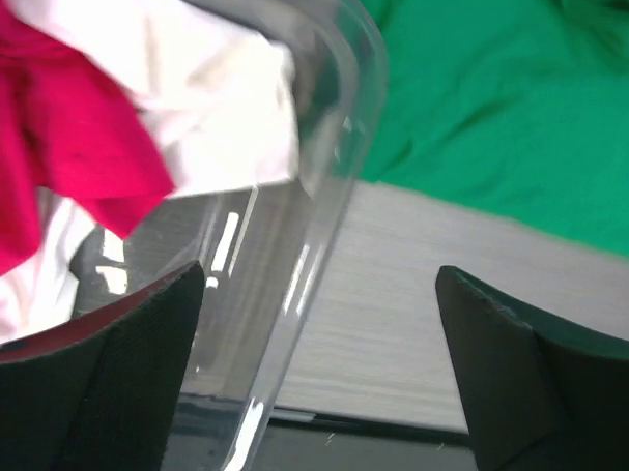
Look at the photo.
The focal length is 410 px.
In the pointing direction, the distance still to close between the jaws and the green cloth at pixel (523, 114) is 16.8 cm.
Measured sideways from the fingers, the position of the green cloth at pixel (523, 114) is 14.4 cm to the right.
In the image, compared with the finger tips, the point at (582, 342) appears lower.
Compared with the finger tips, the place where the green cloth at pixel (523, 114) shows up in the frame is higher.
